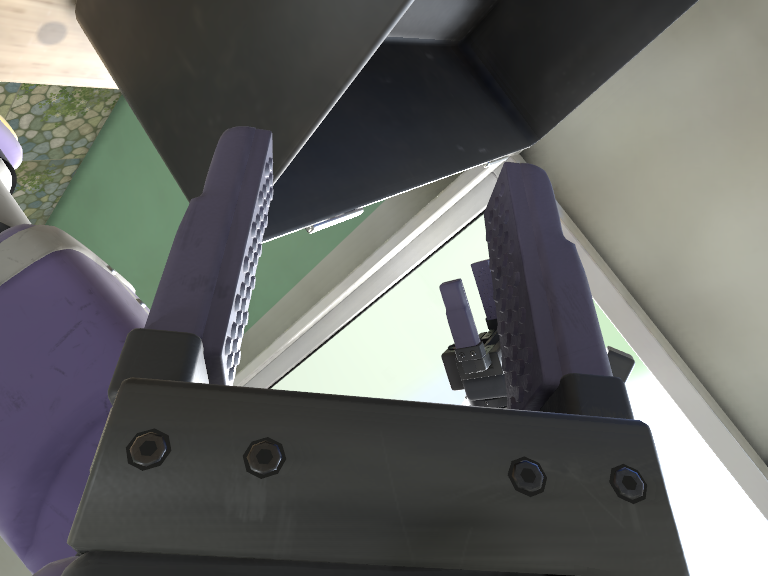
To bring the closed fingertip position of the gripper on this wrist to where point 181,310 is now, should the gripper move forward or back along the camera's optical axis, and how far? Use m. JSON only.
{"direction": "back", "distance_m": 0.041}

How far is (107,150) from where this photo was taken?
71.10 inches

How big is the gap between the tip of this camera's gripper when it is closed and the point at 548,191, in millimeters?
36

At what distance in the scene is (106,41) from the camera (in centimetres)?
22.9

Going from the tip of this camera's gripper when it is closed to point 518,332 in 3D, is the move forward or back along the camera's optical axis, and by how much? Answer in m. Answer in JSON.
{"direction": "back", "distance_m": 0.024}

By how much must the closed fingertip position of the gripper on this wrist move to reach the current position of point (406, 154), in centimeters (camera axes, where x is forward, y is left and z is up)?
(24.3, -1.4, 6.2)

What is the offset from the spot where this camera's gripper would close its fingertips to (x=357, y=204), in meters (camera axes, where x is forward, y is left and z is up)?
(0.182, 0.015, 0.020)

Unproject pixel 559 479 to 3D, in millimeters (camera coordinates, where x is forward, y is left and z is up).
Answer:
(69, -21, -23)

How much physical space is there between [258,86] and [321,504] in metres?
0.160

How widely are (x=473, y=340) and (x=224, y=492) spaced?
39.5 cm

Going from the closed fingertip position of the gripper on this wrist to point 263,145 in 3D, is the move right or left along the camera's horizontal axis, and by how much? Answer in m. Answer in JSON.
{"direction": "left", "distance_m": 0.025}

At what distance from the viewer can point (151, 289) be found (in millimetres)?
1874

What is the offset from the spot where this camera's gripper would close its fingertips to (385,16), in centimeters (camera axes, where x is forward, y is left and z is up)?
(2.8, 0.0, 4.9)

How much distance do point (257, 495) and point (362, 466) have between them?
0.012 metres

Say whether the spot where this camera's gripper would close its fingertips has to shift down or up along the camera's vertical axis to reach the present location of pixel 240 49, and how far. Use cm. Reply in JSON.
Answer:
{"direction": "up", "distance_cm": 5.4}

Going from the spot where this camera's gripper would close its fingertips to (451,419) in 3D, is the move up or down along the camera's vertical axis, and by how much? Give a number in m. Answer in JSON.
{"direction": "down", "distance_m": 0.042}

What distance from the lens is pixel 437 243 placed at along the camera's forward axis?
1282 mm

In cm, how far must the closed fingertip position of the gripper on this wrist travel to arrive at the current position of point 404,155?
24.9

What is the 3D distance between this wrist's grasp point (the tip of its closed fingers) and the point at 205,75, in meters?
0.110

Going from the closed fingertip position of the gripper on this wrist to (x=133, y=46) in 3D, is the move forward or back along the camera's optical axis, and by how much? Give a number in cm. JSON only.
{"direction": "forward", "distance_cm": 9.2}
